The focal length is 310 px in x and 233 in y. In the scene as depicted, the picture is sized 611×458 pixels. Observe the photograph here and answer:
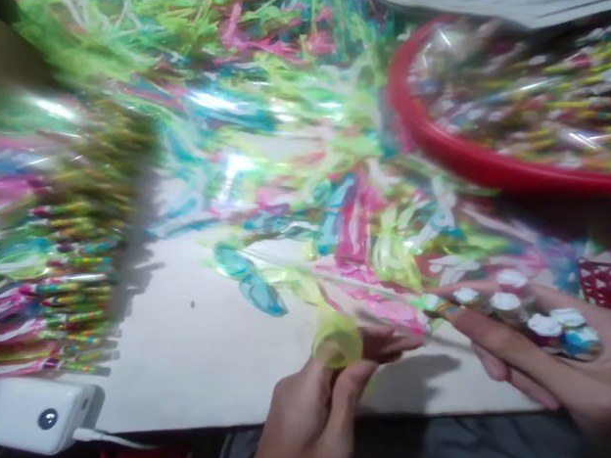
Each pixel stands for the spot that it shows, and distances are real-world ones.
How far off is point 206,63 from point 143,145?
0.22 meters

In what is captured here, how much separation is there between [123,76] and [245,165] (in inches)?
13.01

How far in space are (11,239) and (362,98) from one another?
1.608 feet

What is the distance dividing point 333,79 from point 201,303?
0.44m

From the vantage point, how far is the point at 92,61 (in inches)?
20.20

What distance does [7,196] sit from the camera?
13.00 inches

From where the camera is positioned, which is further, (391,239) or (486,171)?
(391,239)

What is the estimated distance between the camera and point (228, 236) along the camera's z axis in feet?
1.25

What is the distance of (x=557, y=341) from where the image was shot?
15.9cm

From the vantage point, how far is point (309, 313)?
0.34 meters

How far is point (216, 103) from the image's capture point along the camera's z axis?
46.0 centimetres

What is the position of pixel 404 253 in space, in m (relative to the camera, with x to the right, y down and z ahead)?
(0.096, 0.031, 0.311)

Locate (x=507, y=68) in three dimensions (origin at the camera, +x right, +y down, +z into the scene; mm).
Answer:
(208, -222, 313)

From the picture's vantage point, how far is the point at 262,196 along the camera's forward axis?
37.6 cm

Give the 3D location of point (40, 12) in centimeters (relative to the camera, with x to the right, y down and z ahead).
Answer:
(-46.0, -49.8, 48.2)

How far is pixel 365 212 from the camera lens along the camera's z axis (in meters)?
0.34

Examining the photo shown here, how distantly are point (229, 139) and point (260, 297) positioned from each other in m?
0.32

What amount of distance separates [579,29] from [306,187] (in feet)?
1.09

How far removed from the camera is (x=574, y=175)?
0.797 feet
